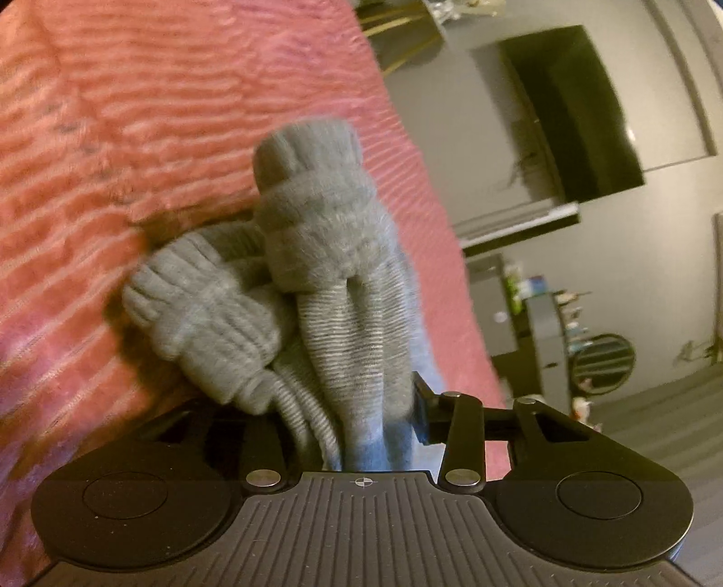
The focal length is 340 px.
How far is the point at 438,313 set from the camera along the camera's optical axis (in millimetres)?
379

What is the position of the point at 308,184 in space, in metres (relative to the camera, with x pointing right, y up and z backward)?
(-0.016, 0.032, -0.089)

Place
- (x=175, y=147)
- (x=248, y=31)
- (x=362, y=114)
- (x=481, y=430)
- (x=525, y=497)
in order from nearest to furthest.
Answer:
(x=525, y=497), (x=481, y=430), (x=175, y=147), (x=248, y=31), (x=362, y=114)

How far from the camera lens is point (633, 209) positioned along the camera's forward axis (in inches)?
58.57

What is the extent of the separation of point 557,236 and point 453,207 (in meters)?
0.67

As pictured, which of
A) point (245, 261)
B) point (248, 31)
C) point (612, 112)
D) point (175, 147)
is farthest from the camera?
point (612, 112)

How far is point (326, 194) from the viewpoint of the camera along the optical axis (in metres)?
0.09

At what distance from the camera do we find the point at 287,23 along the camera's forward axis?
0.25m

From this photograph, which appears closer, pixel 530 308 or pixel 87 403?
pixel 87 403

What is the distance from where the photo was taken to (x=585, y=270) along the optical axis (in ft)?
5.60

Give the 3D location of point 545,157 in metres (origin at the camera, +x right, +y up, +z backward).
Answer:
(1.065, 0.850, -1.666)

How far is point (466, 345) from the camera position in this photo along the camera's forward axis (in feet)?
1.58

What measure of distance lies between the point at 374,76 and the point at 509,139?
1.69m

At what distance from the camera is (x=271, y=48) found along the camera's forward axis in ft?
0.74

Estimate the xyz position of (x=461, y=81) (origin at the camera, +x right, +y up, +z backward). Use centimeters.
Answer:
(59.1, 137.1, -171.5)

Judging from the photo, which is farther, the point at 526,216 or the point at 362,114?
the point at 526,216

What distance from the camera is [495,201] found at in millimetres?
1891

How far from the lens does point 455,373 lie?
1.284ft

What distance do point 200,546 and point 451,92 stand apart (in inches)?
88.80

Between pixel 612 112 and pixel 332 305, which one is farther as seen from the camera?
pixel 612 112

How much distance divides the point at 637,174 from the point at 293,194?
221.9cm

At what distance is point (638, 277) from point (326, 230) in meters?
2.28

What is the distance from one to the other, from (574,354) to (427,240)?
6.452ft
